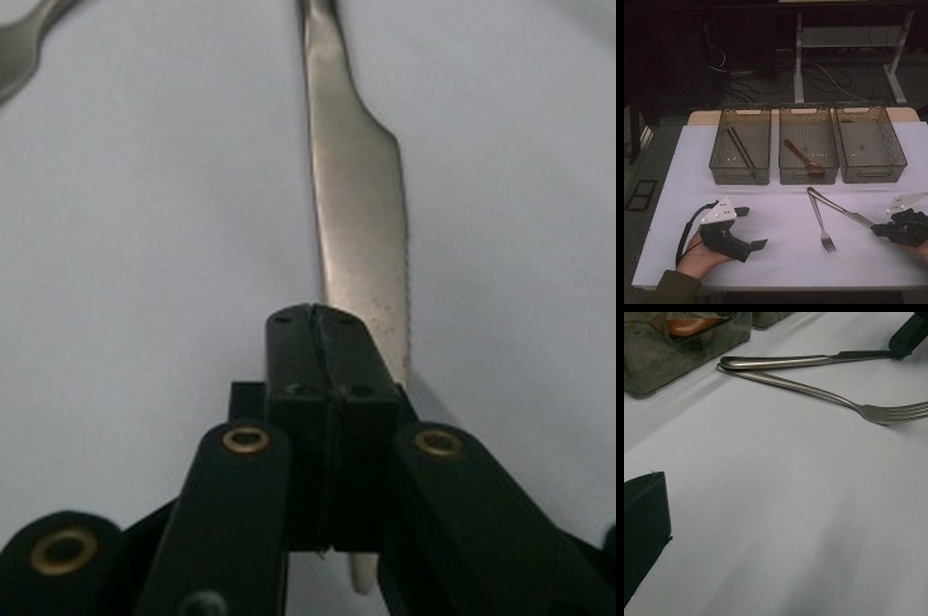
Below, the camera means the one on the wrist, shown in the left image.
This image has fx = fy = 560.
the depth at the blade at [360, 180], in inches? Depth: 5.1in.
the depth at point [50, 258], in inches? Depth: 4.7in.
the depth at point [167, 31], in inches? Depth: 5.6in.
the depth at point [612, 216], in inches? Depth: 5.0in.
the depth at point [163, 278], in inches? Depth: 4.7in.
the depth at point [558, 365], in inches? Depth: 4.5in.
